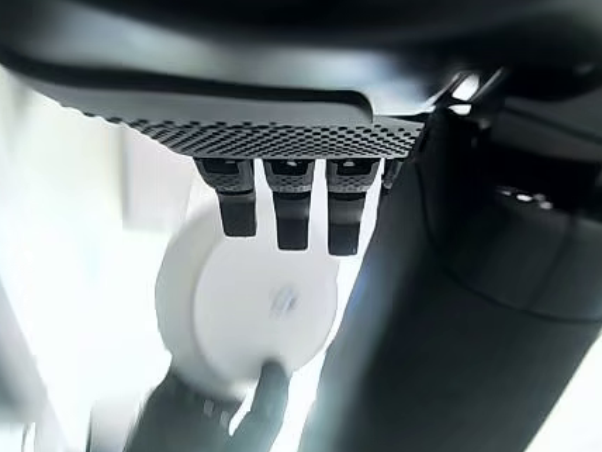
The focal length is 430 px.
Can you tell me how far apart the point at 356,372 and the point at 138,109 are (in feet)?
0.175

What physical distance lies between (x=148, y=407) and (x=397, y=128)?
1.027ft

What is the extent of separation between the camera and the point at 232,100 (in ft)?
0.208

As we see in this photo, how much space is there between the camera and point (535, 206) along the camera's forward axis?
4.8cm

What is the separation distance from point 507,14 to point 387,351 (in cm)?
4.5

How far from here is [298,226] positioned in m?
0.187

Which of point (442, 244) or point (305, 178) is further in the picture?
point (305, 178)

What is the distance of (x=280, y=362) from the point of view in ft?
1.069

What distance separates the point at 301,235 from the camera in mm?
194

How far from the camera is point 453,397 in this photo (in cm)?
5.9

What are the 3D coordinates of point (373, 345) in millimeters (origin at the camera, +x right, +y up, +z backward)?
(11, -18, -62)

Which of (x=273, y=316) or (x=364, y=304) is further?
(x=273, y=316)

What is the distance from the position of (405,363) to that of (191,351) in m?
0.270

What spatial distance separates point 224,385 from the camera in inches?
12.53

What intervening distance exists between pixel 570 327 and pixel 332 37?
0.152ft

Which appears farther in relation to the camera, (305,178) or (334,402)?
(305,178)

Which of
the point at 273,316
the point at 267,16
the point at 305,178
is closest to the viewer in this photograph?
the point at 267,16

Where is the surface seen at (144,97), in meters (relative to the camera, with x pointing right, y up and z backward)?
(-0.023, 0.019, -0.064)

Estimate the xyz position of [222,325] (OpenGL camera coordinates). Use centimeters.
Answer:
(-5.5, -7.1, -30.4)

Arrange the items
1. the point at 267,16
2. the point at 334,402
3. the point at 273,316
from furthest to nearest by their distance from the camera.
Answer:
the point at 273,316 → the point at 334,402 → the point at 267,16

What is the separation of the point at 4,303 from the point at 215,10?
18.30 inches

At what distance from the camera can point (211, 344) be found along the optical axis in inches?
11.95

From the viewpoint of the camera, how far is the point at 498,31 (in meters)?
0.048
